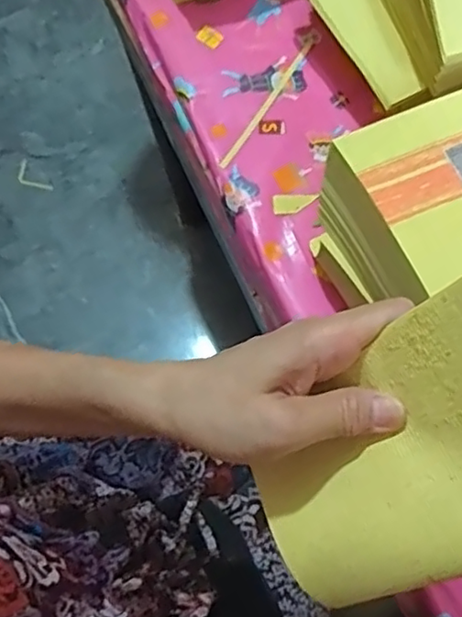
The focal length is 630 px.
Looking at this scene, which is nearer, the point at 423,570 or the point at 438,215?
the point at 423,570

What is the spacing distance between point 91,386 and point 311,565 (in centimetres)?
13.5

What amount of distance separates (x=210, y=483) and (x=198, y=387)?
1.349 ft

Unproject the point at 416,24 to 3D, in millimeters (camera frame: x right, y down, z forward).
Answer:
(141, -214, 473)

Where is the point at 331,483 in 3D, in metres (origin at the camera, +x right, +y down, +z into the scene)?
(0.048, 0.083, 0.290)

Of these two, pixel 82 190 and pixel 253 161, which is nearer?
pixel 253 161

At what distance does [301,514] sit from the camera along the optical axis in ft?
0.964

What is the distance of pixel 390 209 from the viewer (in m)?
0.381

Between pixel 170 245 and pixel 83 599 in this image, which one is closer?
pixel 83 599

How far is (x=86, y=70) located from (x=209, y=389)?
1.372m

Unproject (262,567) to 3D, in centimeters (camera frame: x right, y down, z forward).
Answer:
(3.2, 25.5, 60.4)

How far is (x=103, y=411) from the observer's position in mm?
301

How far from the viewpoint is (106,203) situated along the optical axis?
137.6 cm

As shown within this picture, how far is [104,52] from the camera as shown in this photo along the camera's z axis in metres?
1.505

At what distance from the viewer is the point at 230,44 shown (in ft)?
1.926

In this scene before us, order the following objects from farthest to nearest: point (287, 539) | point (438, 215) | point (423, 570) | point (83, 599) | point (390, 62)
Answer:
point (390, 62) → point (438, 215) → point (83, 599) → point (287, 539) → point (423, 570)

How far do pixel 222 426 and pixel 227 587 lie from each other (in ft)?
0.870

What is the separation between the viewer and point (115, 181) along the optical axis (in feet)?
4.671

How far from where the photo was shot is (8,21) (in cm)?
151.1

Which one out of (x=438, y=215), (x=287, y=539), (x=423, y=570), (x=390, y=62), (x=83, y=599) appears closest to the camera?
(x=423, y=570)

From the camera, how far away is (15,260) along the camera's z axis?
1354 millimetres

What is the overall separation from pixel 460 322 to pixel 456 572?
110 mm

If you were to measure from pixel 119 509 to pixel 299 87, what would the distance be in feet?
1.290
